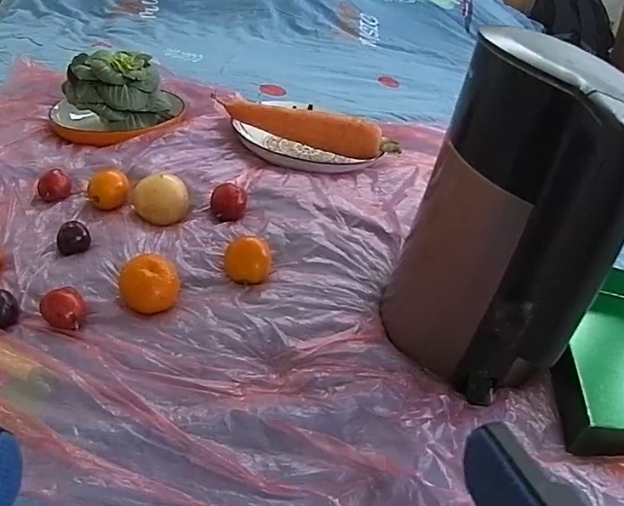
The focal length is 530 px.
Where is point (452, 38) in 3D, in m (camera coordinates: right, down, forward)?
(0.384, -0.565, 1.275)

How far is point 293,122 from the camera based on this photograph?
60.2 cm

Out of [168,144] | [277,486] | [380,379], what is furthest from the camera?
[168,144]

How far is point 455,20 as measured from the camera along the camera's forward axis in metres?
1.295

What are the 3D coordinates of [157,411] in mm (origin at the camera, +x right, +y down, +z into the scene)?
(-92, 96, 297)

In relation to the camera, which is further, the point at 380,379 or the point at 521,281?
the point at 380,379

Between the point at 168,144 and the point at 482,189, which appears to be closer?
the point at 482,189

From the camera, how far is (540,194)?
281 millimetres

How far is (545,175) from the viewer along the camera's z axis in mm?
277

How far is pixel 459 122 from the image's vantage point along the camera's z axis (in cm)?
32.4

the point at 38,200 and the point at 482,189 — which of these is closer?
the point at 482,189

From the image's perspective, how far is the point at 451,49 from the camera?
1.239 metres

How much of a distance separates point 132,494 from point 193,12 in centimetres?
112.3

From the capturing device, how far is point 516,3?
5.426 feet

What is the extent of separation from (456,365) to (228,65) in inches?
26.16

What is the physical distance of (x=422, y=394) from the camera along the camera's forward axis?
1.131ft

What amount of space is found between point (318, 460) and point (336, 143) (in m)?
0.399

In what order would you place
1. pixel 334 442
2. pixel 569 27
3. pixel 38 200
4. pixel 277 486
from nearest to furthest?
1. pixel 277 486
2. pixel 334 442
3. pixel 38 200
4. pixel 569 27

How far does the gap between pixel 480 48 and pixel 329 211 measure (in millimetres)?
234

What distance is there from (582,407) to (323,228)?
267mm

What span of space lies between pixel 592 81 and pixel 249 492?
300mm

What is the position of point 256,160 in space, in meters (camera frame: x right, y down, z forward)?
(-0.061, -0.105, 0.583)

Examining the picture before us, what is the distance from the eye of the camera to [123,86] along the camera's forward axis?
0.570 metres
